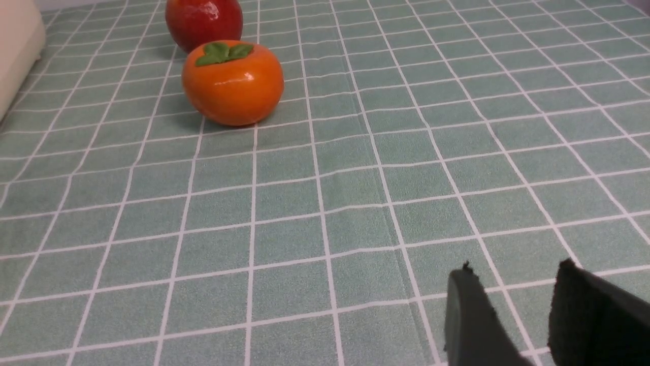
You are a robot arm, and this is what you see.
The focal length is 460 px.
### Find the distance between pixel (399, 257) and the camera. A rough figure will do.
29 cm.

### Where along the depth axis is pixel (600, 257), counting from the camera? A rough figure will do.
28 cm.

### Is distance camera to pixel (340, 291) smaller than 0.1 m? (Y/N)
N.

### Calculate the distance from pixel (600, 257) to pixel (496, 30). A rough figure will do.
33 cm.

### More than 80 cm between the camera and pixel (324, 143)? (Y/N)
N.

